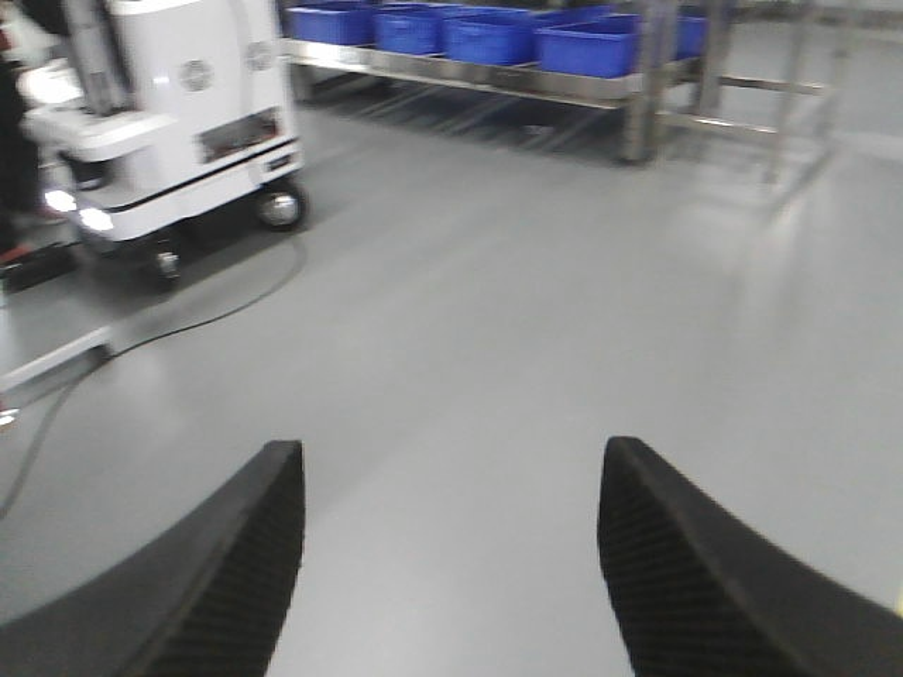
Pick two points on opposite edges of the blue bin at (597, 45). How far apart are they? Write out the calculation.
Physical size ~ 37.8 cm
Endpoints: (538, 45), (637, 45)
Apparent size = 637 - 538 = 99 px
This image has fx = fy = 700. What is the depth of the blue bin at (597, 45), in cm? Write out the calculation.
Depth = focal length * physical size / apparent size = 700 * 37.8 / 99 = 267.3 cm
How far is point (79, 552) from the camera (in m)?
1.32
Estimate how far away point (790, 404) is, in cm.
163.6
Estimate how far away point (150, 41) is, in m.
2.00
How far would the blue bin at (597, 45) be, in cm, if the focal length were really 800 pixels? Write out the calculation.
Depth = focal length * physical size / apparent size = 800 * 37.8 / 99 = 305.5 cm
